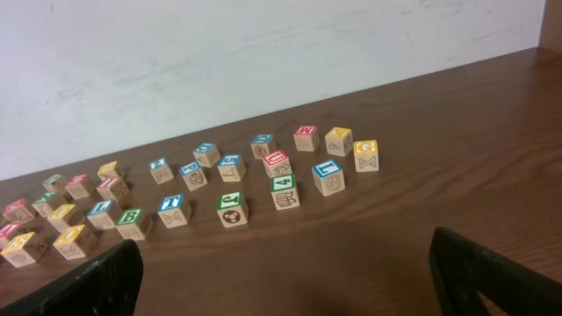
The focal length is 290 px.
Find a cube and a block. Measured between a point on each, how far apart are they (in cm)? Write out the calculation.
Cube: pixel (338, 137), depth ~ 40.5 cm
Block: pixel (327, 170), depth ~ 35.0 cm
Difference in the image plane ~ 5.1 cm
Depth difference = 40.5 - 35.0 = 5.5 cm
Straight-line distance = sqrt(difference in the image plane**2 + depth difference**2) = sqrt(5.1**2 + 5.5**2) = 7.5 cm
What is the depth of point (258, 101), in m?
0.593
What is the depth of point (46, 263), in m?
0.374
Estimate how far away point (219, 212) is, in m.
0.339
